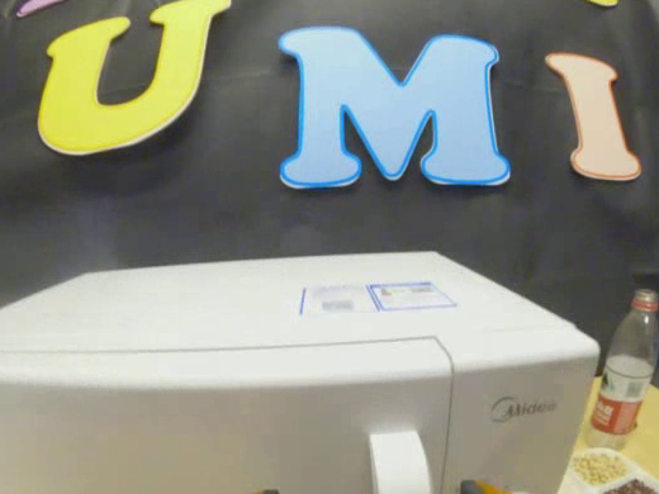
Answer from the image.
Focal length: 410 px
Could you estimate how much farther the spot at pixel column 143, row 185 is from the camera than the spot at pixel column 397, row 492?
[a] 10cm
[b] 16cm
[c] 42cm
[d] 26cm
c
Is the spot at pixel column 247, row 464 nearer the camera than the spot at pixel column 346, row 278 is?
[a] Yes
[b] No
a
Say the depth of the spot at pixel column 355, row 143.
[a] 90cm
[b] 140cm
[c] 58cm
c
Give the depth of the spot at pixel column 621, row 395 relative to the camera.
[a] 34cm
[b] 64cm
a
